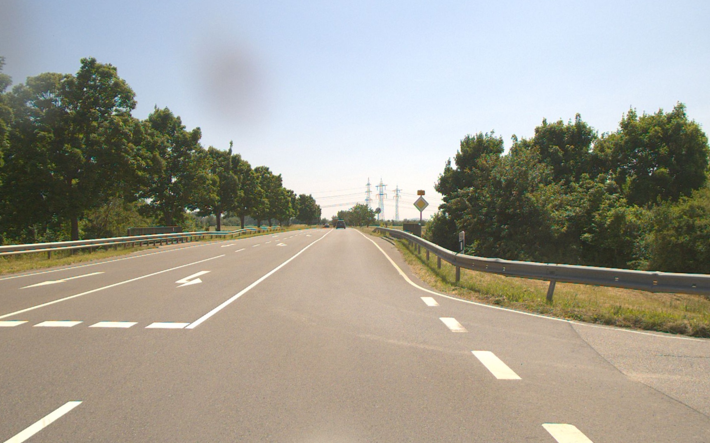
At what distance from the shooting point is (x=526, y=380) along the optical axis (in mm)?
6619

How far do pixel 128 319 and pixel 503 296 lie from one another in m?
7.21

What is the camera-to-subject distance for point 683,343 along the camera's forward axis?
29.9 feet

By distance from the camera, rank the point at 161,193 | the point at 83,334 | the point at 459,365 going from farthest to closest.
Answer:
the point at 161,193, the point at 83,334, the point at 459,365

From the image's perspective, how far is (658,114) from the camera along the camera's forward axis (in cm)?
4133

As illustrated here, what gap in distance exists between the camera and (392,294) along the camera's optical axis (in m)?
14.5

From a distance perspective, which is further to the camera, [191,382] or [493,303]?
[493,303]

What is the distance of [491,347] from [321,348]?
213 cm

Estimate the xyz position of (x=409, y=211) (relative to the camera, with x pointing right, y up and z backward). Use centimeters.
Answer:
(292, 52, -3584)

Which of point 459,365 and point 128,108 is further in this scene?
point 128,108

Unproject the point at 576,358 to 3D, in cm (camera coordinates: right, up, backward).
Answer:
(256, -152, -774)

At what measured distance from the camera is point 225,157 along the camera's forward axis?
68793mm

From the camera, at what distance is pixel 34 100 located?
3162 cm

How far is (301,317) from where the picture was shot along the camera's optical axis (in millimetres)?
10905

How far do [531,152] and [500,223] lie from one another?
4175 millimetres

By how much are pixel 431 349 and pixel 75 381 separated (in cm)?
408

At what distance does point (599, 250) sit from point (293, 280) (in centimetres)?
2177

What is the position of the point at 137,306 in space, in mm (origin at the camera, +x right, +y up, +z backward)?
(-3894, -1451, -11946)

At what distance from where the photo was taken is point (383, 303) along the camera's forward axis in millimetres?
12920

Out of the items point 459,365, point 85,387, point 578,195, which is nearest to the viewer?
point 85,387

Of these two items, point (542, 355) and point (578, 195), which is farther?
point (578, 195)

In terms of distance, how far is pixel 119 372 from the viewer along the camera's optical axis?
680cm

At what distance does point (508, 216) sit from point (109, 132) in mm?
22055
